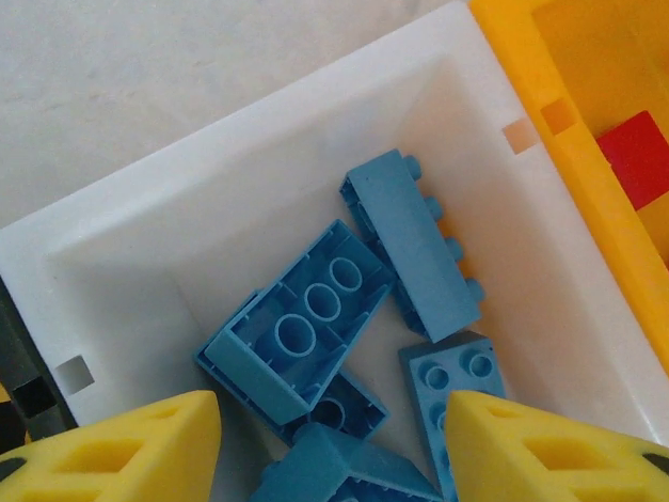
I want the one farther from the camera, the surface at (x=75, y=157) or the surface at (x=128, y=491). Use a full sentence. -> Of the surface at (x=75, y=157) and the surface at (x=128, y=491), the more distant from the viewpoint is the surface at (x=75, y=157).
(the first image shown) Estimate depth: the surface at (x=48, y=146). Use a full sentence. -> Seen from the camera, the surface at (x=48, y=146) lies at a depth of 0.164 m.
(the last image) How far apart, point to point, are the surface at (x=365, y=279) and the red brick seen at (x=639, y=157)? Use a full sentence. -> distance from the surface at (x=365, y=279) to the red brick seen at (x=639, y=157) is roughly 0.116 m
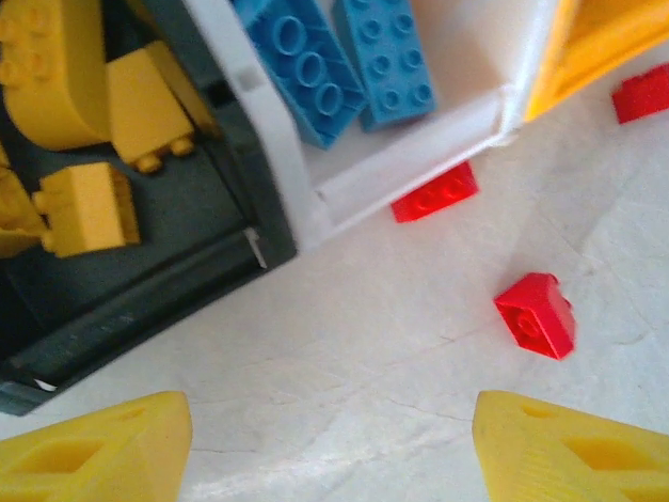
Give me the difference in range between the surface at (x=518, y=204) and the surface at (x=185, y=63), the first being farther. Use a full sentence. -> Subtracting the depth of the surface at (x=185, y=63) from that of the surface at (x=518, y=204) gives 0.115 m.
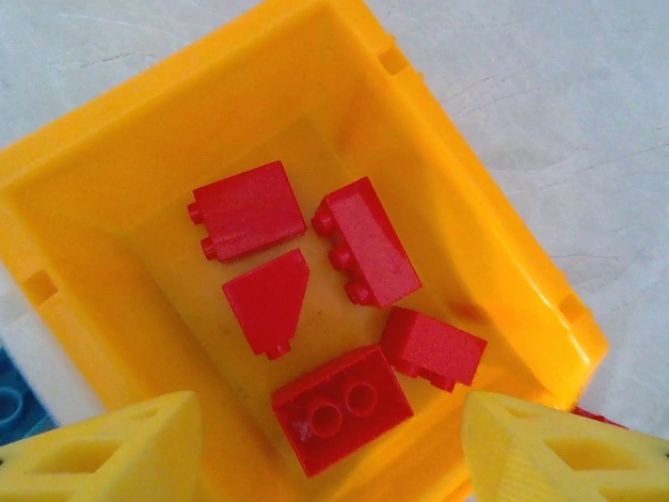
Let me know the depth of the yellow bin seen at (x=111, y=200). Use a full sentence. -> The z-distance from the camera to the yellow bin seen at (x=111, y=200) is 0.140 m.
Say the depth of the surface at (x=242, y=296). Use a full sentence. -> Measured from the camera, the surface at (x=242, y=296) is 0.149 m away.
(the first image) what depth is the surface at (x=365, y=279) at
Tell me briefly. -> The surface at (x=365, y=279) is at a depth of 0.144 m.
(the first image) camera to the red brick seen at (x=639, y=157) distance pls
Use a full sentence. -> The estimated depth of the red brick seen at (x=639, y=157) from the camera is 0.160 m.
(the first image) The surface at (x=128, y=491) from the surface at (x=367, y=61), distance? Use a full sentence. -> The distance of the surface at (x=128, y=491) from the surface at (x=367, y=61) is about 0.108 m.
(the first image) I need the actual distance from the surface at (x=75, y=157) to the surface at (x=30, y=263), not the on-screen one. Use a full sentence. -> Taking depth into account, the surface at (x=75, y=157) and the surface at (x=30, y=263) are 0.082 m apart.
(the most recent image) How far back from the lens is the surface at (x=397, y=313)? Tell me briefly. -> The surface at (x=397, y=313) is at a depth of 0.179 m.
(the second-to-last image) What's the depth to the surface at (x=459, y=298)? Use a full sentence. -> Relative to the camera, the surface at (x=459, y=298) sits at a depth of 0.225 m.
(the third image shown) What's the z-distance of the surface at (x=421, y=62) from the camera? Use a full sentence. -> The distance from the camera to the surface at (x=421, y=62) is 0.204 m.
